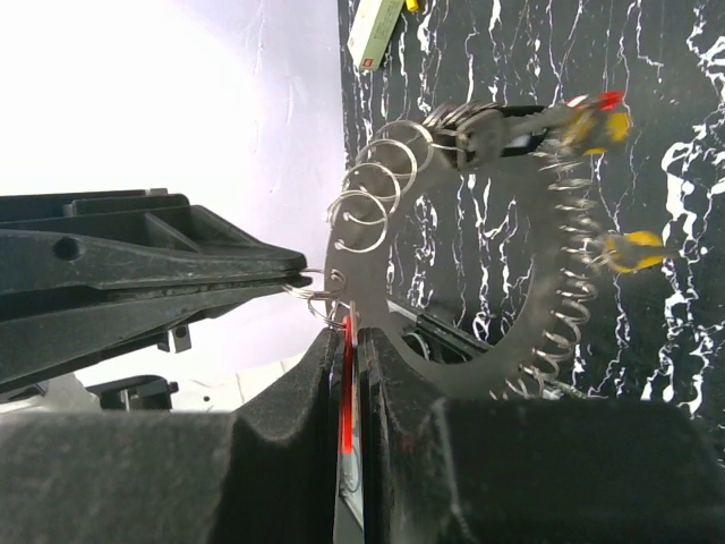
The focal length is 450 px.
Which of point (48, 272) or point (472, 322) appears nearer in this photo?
point (48, 272)

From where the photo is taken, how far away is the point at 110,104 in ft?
2.192

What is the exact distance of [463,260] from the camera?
0.530 meters

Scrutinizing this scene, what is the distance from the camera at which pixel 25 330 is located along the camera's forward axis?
0.150m

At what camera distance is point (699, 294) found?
11.80 inches

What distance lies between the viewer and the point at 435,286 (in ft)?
1.942

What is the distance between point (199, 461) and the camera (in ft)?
0.101

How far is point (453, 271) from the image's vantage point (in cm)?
55.2

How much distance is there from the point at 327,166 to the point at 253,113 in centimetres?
15.8

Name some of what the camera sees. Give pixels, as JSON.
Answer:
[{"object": "keyring", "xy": [448, 363]}, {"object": "red-and-yellow key", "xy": [591, 119]}, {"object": "yellow key", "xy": [632, 246]}]

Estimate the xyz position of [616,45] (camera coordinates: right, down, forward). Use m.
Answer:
(0.188, -0.171, 0.327)

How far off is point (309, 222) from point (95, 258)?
2.280 ft

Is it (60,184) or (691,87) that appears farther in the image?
(60,184)

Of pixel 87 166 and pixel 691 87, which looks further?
pixel 87 166

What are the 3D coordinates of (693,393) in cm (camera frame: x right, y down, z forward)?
(23.4, 8.3, 31.2)

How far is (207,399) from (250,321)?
0.355 metres

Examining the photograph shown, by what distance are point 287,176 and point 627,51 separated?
0.582m

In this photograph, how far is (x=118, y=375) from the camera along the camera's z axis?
0.760 m
